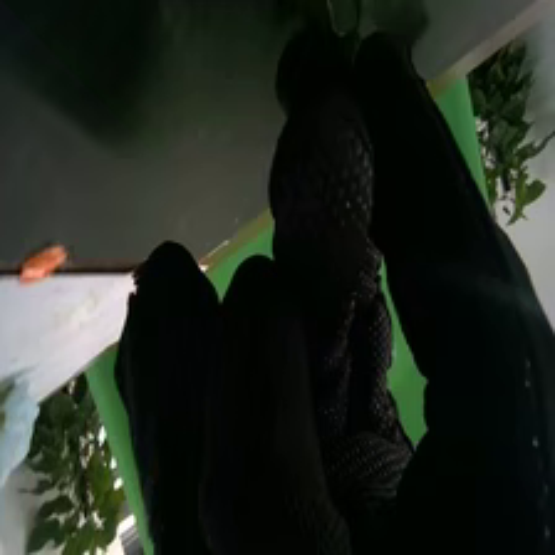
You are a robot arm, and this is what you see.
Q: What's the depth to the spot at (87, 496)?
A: About 260.1 centimetres.
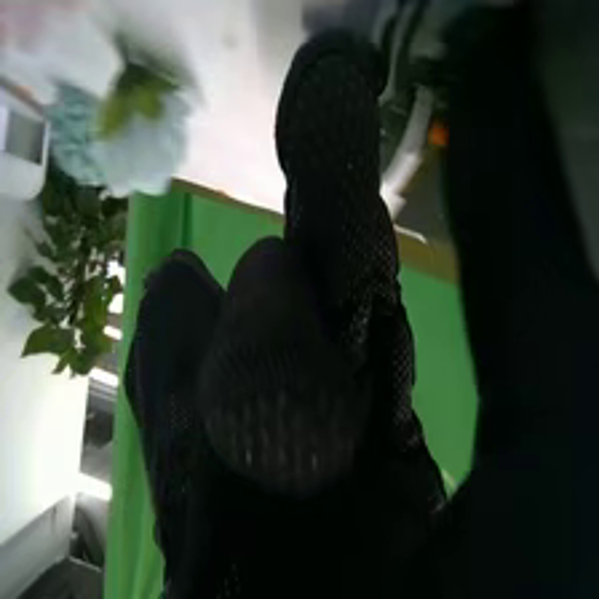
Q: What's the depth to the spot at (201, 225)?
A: About 137.5 centimetres.
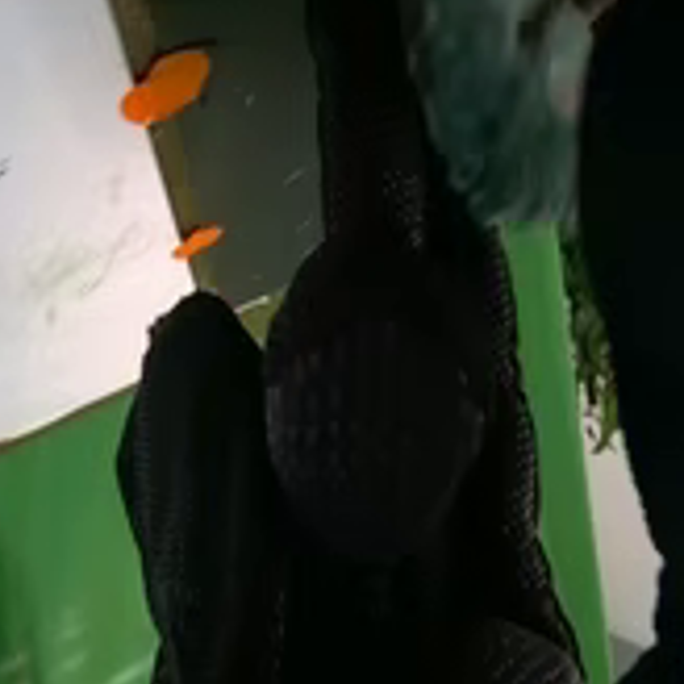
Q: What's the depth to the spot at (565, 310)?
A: About 144.7 centimetres.
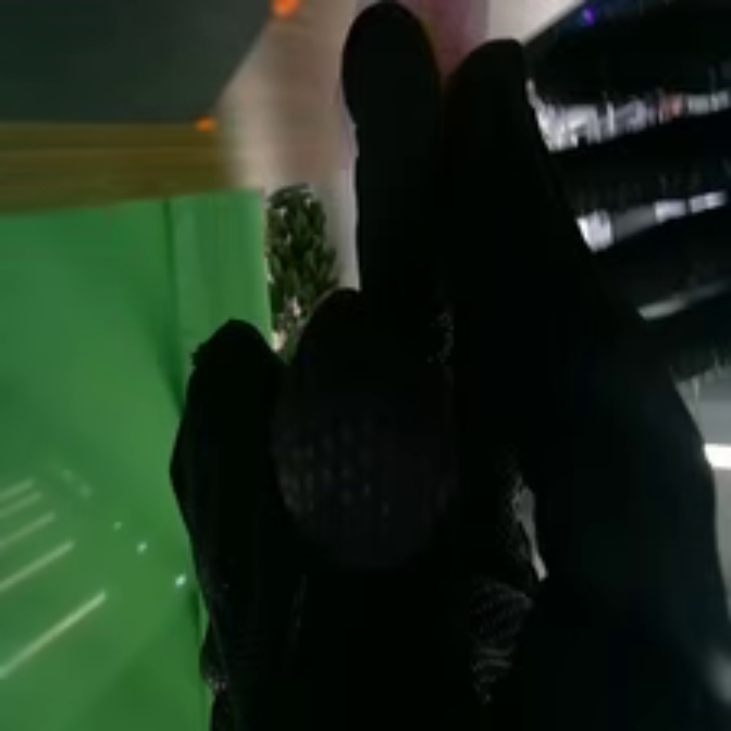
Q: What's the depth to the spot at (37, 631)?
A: About 92.0 centimetres.
